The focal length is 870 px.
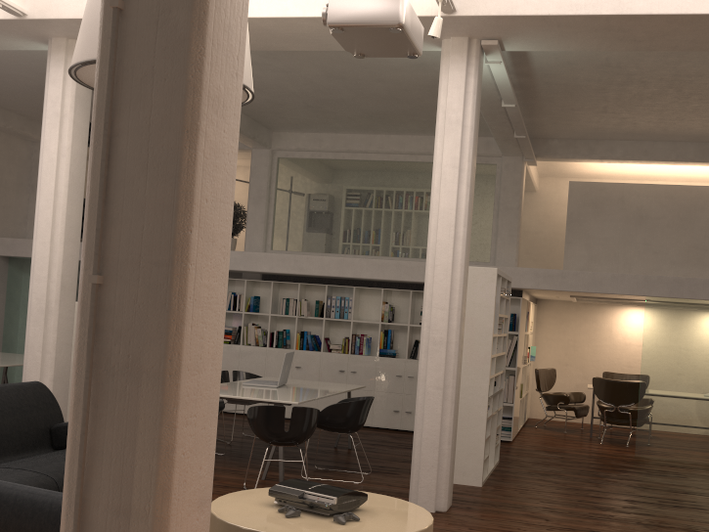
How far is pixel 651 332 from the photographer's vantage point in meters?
14.1

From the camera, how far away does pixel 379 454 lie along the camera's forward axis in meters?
12.5

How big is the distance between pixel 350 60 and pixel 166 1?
871cm

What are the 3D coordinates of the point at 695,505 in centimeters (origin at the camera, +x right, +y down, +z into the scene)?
(413, 289, 1021)

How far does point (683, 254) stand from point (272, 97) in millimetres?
7559

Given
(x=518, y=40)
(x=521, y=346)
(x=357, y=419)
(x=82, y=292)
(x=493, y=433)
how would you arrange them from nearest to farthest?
(x=82, y=292) → (x=518, y=40) → (x=357, y=419) → (x=493, y=433) → (x=521, y=346)

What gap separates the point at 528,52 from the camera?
10578 millimetres

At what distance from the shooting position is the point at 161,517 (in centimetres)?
292

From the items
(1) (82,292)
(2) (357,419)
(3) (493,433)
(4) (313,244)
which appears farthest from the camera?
(4) (313,244)

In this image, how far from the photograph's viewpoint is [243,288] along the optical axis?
16426mm

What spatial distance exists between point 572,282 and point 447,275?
5.65 metres

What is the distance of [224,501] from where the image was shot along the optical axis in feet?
20.8

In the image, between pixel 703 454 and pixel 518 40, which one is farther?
pixel 703 454

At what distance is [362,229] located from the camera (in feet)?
53.2

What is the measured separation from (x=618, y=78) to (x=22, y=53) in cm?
822

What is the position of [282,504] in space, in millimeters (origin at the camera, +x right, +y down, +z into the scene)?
(-528, 1739, 6290)

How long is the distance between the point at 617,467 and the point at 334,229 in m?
6.75

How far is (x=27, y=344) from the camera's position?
1039 centimetres

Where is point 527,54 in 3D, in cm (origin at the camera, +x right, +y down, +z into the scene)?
(212, -259, 1065)

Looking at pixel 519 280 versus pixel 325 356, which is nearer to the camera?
pixel 519 280

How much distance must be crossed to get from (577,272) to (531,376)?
497 centimetres

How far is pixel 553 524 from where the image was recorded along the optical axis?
870 cm

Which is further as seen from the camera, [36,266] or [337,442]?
[337,442]
